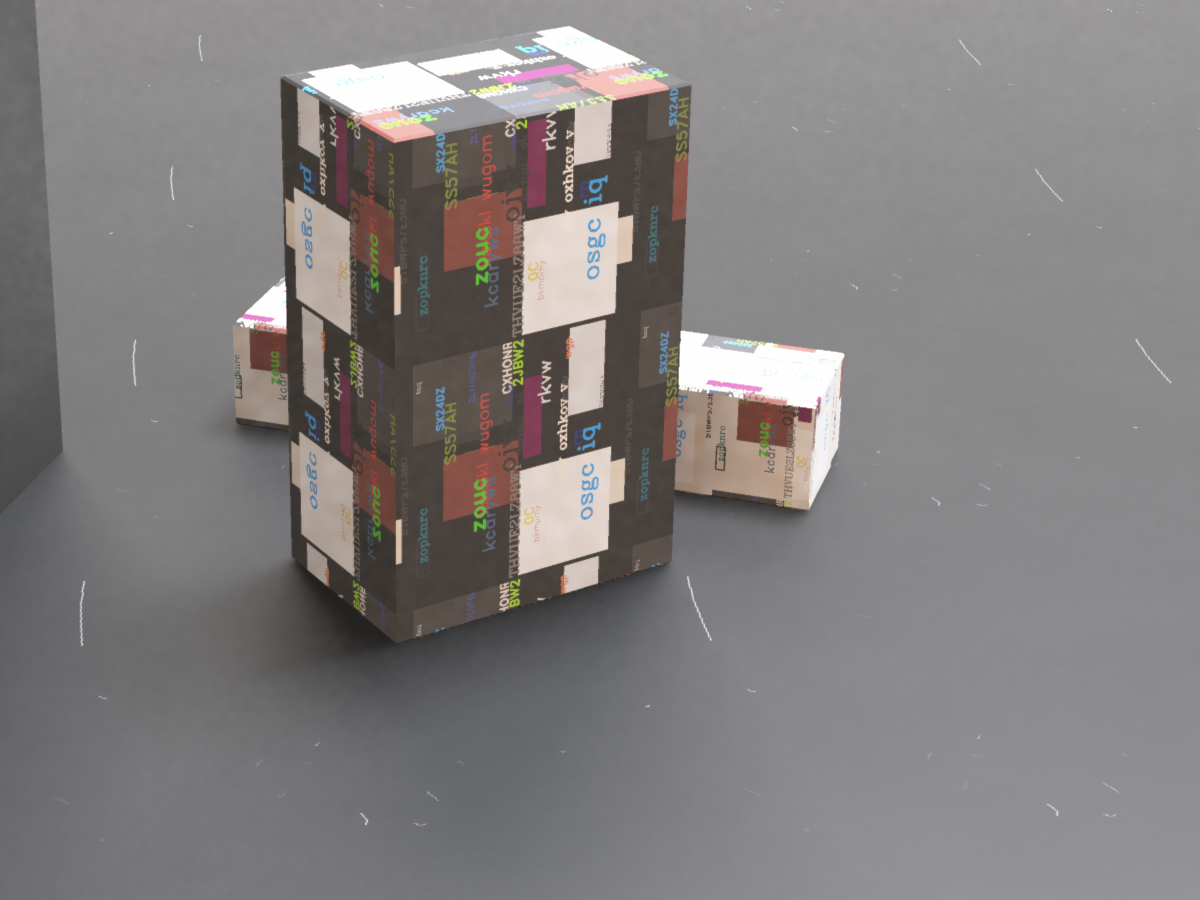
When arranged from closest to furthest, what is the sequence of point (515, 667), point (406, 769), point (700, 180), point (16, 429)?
point (406, 769), point (515, 667), point (16, 429), point (700, 180)

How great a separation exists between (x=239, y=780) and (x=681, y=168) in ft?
0.734

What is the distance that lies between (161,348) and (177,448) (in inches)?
3.41

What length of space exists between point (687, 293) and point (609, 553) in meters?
0.242

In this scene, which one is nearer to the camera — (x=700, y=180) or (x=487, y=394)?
(x=487, y=394)

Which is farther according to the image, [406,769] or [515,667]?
[515,667]

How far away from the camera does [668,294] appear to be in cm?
85.8

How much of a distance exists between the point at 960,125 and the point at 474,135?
1.786 feet

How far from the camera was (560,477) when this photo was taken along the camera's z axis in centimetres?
86.1

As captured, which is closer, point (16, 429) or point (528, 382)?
point (528, 382)

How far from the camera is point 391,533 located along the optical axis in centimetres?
83.5

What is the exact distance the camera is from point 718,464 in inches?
36.98

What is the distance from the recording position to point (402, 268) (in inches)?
31.42

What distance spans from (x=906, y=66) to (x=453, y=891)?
28.85 inches

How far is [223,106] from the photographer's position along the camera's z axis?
4.247 ft

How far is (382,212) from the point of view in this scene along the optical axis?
795 mm

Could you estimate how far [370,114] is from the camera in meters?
0.799

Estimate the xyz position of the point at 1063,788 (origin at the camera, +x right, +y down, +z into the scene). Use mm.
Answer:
(129, 94, 787)

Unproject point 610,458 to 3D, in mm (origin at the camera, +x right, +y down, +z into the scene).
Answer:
(3, 3, 870)

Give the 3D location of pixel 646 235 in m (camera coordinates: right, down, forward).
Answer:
(0.014, -0.064, 0.845)

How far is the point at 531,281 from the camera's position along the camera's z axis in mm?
826

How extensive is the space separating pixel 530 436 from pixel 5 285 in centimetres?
18.4

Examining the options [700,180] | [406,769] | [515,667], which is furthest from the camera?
[700,180]
